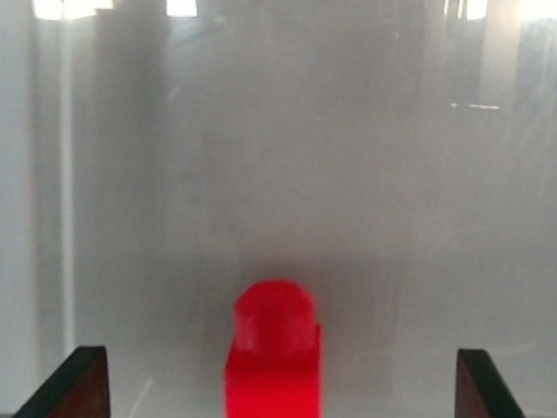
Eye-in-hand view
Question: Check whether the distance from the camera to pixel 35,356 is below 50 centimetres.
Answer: yes

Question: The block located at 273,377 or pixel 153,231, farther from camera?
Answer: Pixel 153,231 is deeper.

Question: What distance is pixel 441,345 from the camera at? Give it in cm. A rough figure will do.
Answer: 23 centimetres from the camera.

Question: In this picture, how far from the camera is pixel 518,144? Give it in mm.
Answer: 202 millimetres, roughly.

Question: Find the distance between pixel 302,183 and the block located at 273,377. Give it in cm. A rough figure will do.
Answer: Close to 7 centimetres.

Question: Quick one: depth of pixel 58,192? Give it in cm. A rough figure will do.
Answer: Somewhere near 22 centimetres.

